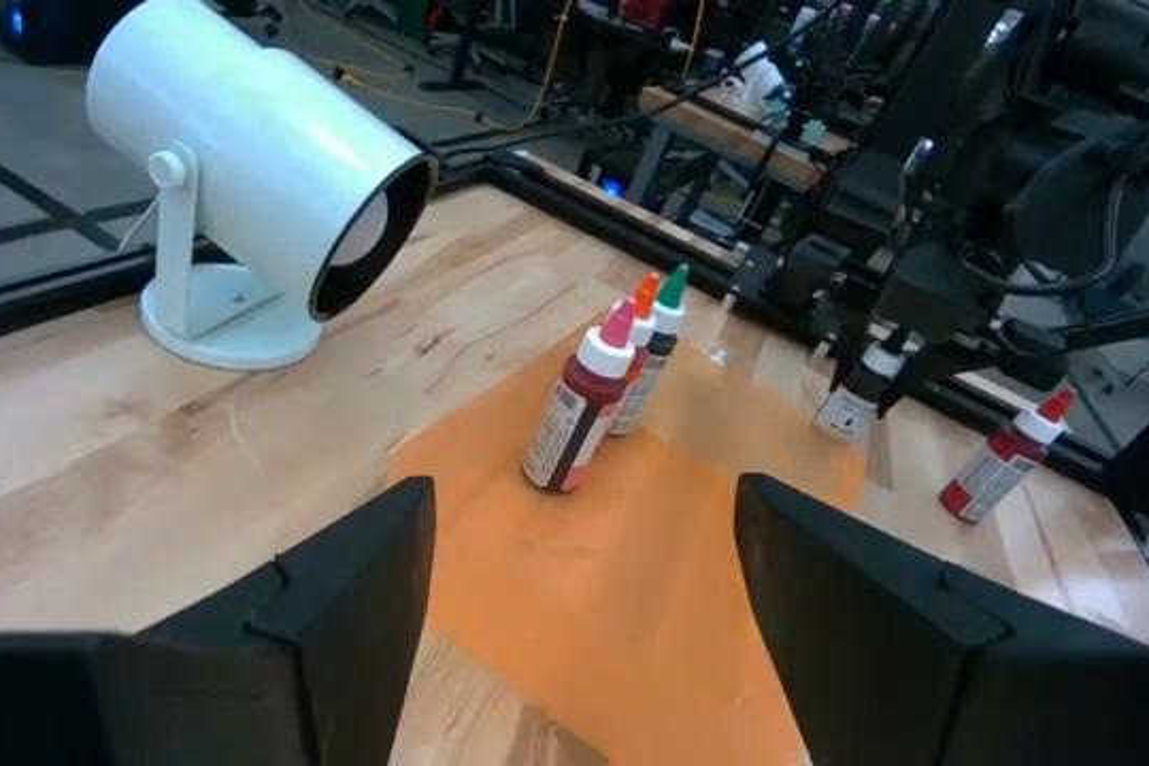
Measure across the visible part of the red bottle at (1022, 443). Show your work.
Actual size ≈ 12.2 cm
Endpoints: (952, 511), (1073, 395)
Apparent size = sqrt((1073 - 952)^2 + (511 - 395)^2) = 168 px
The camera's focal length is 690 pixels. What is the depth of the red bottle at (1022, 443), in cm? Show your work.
Distance = focal length * actual size / apparent size = 690 * 12.2 / 168 = 50.1 cm
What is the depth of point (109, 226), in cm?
207.8
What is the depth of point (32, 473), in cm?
30.5
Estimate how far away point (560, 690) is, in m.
0.306
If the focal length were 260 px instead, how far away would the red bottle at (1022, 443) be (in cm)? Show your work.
Distance = focal length * actual size / apparent size = 260 * 12.2 / 168 = 18.9 cm
